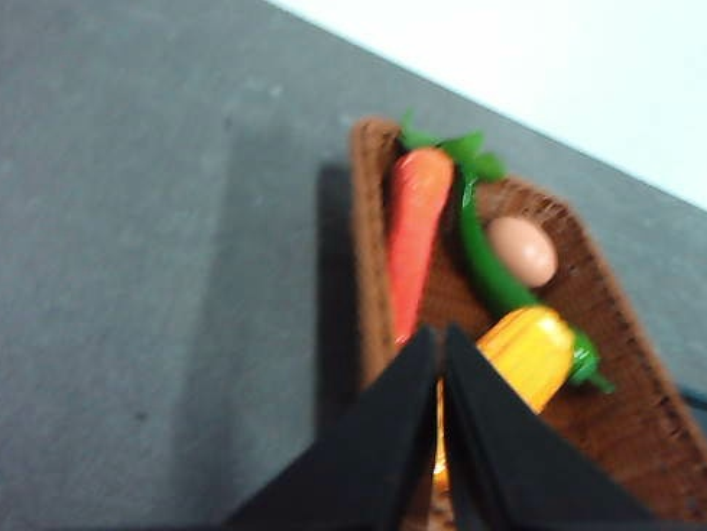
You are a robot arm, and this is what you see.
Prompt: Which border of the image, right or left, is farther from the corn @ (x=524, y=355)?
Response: left

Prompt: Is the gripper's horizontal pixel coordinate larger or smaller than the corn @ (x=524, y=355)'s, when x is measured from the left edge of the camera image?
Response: smaller

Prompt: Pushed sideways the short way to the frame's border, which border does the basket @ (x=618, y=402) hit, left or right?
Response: right

